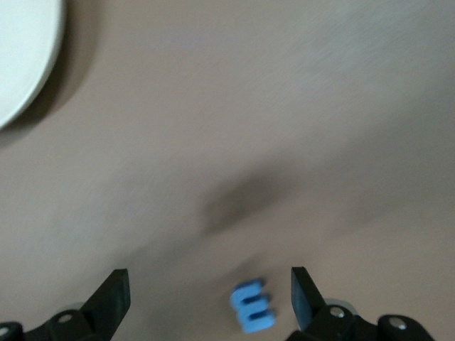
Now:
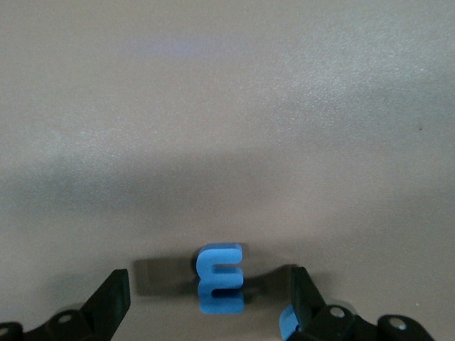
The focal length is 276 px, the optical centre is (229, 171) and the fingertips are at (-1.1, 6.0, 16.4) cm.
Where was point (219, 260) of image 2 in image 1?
[247, 293]
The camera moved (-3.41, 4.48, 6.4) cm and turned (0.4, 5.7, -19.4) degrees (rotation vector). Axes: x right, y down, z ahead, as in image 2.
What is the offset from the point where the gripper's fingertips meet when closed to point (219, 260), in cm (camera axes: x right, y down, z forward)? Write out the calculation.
In image 1: (247, 293)
Lens distortion: small
Corrected for the turn = (247, 293) rotated by (-0.4, -5.7, 19.4) degrees = (178, 290)
Parallax in x = 178 - 219 = -41 px
Pixels from centre = 178 - 229 = -51 px
Depth = (focal length · move right - pixels from centre · move ahead) / parallax = (276 · (-3.41) - (-51) · 6.4) / (-41) = (-941.16 - (-326.4)) / (-41) = -614.76 / (-41) = 15.0 cm
Right of the camera = (x - centre x) · depth / focal length = (219 - 229) · 15.0 / 276 = -0.5 cm
Down from the camera = (y - centre y) · depth / focal length = (260 - 171) · 15.0 / 276 = 4.8 cm
Offset = (right, down, depth) - fingertips = (-0.5, 4.8, 15.0) - (-1.1, 6.0, 16.4) = (0.6, -1.2, -1.4) cm
Between the fingers? maybe
